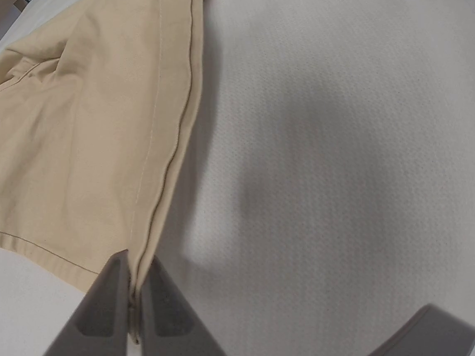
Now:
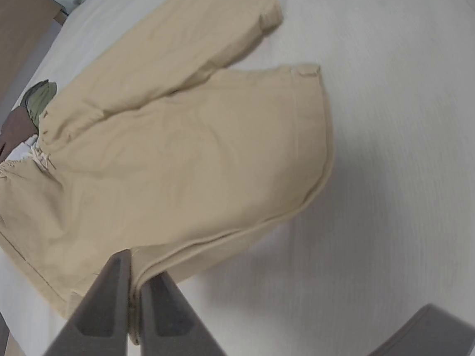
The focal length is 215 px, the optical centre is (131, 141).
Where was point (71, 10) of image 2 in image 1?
out of view
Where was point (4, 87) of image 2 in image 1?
out of view
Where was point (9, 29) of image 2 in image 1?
out of view
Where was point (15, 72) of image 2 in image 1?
out of view
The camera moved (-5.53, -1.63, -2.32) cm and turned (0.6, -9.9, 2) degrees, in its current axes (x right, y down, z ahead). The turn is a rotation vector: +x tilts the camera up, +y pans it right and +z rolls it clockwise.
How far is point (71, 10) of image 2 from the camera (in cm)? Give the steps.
Match in image 1: out of view, so can't triangulate
Depth ≈ 127.9 cm
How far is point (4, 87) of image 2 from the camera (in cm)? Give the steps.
Match in image 1: out of view, so can't triangulate
Depth ≈ 101.3 cm
